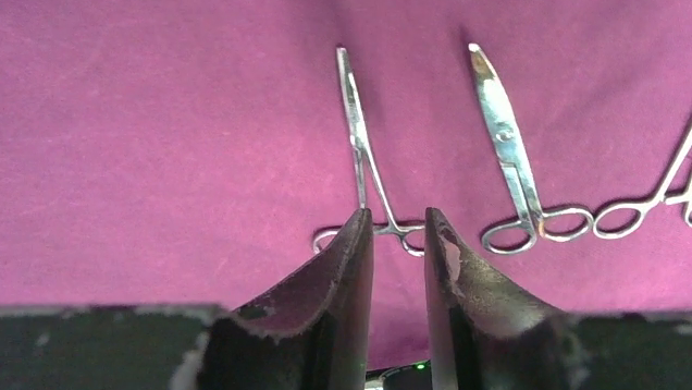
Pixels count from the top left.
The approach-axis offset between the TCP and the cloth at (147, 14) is 3.7 cm.
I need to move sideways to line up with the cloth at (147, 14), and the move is 7.2 cm to the left.
